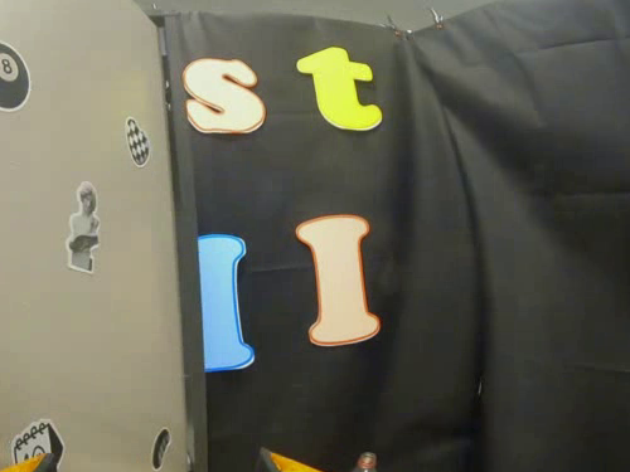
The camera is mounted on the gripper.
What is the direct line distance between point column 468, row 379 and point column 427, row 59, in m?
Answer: about 0.912 meters
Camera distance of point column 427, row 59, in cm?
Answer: about 102.2 centimeters
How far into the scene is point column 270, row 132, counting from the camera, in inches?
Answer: about 35.4 inches
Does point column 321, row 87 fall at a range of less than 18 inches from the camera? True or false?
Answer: false
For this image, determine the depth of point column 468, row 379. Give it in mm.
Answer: about 869 millimeters
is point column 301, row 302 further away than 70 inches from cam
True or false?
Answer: false
